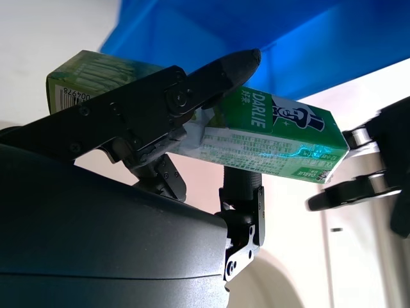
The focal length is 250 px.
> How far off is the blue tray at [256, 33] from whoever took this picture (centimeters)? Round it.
22
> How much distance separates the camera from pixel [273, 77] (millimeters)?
218
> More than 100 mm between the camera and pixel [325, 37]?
Yes.
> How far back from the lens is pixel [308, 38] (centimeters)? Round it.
21
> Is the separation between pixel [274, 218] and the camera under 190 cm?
Yes.
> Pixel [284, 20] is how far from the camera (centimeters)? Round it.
21
